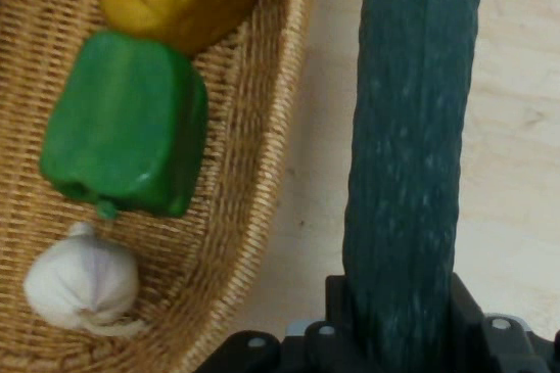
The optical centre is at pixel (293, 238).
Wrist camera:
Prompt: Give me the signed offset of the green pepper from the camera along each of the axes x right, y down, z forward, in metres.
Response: (-0.072, -0.046, 0.266)

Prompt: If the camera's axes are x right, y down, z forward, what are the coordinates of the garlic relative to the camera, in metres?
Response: (-0.094, 0.021, 0.276)

